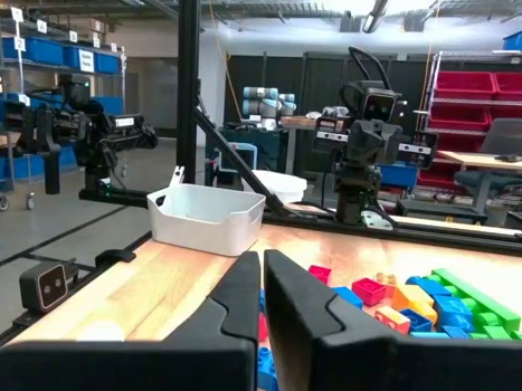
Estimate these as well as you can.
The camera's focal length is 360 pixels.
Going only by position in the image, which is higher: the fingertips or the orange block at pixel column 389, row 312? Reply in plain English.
In the image, the fingertips appear higher than the orange block at pixel column 389, row 312.
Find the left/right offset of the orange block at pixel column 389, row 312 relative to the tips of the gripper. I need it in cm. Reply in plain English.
The side-to-side move that centers the gripper on the orange block at pixel column 389, row 312 is 17.5 centimetres right.
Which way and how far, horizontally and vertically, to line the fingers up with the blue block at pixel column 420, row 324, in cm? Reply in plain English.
The end effector points straight at the blue block at pixel column 420, row 324 after shifting 21.3 centimetres right and 21.7 centimetres down.
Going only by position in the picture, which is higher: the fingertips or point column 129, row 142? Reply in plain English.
Point column 129, row 142 is higher in the picture.
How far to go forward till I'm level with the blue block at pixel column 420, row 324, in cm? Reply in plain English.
The approach-axis offset between the TCP and the blue block at pixel column 420, row 324 is 23.8 centimetres.
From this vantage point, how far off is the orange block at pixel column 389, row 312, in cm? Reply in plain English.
The orange block at pixel column 389, row 312 appears at a camera distance of 40.3 centimetres.
